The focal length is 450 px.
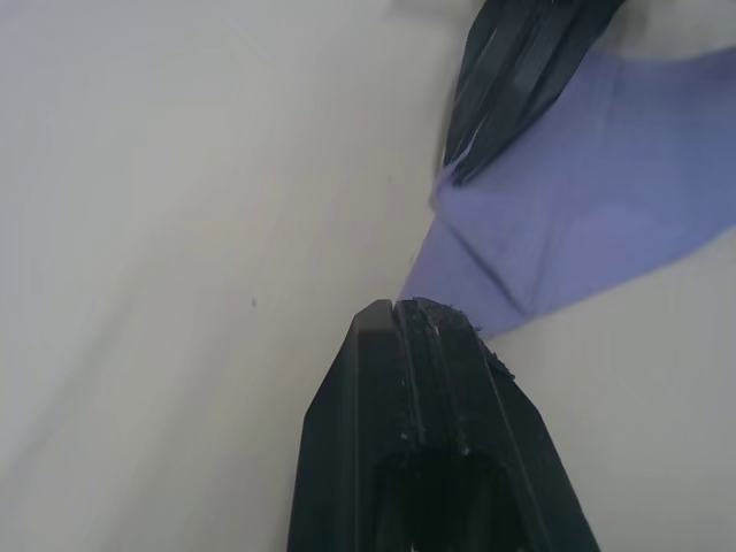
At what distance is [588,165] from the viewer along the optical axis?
122 millimetres

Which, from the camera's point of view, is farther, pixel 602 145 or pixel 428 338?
pixel 602 145

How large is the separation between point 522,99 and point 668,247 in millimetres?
54

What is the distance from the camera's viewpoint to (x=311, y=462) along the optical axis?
0.06 meters

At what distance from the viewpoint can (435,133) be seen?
14.6 cm

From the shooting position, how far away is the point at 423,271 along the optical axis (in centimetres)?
11.7

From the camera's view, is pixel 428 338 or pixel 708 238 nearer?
pixel 428 338

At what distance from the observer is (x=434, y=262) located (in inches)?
4.63

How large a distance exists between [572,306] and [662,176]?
0.154 ft

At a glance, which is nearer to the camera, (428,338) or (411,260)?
(428,338)

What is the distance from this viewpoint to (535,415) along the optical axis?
6.5 cm

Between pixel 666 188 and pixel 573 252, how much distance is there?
3.5 centimetres

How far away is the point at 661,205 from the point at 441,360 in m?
0.09

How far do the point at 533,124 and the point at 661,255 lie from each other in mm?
48

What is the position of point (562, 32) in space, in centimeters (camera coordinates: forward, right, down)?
(11.6, 5.0, -6.3)

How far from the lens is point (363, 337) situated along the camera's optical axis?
0.07 meters

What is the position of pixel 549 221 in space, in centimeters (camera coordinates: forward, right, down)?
(11.5, 4.6, -1.4)

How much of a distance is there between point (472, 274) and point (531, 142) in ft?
0.14

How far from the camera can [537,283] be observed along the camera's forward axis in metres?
0.11

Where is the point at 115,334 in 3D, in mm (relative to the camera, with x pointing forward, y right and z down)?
(127, -72, 17)

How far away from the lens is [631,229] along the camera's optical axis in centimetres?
11.5
